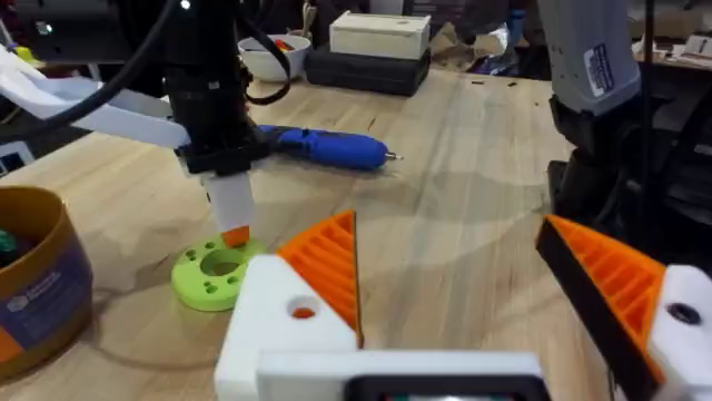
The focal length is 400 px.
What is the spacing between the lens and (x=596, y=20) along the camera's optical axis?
0.340 metres

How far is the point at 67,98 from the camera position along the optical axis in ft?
0.889

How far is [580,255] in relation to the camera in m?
0.192

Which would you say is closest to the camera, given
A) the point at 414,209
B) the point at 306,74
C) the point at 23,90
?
the point at 23,90

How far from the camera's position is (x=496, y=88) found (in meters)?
0.830

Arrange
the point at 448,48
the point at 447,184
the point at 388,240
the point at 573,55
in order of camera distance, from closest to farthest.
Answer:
the point at 573,55, the point at 388,240, the point at 447,184, the point at 448,48

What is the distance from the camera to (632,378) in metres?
0.135

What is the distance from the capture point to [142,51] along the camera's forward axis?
215mm

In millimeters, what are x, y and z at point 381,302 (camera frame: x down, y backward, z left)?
(89, -370, -26)

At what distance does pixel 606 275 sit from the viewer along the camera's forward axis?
0.168 metres

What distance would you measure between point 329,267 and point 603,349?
0.399 feet

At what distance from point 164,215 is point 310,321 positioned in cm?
40.7

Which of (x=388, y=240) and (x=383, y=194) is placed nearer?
(x=388, y=240)

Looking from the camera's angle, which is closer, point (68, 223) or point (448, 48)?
point (68, 223)

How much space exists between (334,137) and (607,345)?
1.424 feet

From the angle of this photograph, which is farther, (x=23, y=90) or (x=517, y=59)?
(x=517, y=59)

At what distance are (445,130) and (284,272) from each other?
0.568 metres

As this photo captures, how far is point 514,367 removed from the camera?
0.333 feet

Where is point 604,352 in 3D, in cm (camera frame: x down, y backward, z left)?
(6.1, -16.8, -10.4)

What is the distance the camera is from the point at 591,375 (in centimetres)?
31.2

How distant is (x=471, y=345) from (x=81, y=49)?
14.02 inches

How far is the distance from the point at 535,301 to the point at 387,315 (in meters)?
0.138

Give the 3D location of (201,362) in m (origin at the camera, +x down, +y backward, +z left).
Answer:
(0.124, -0.318, 0.118)
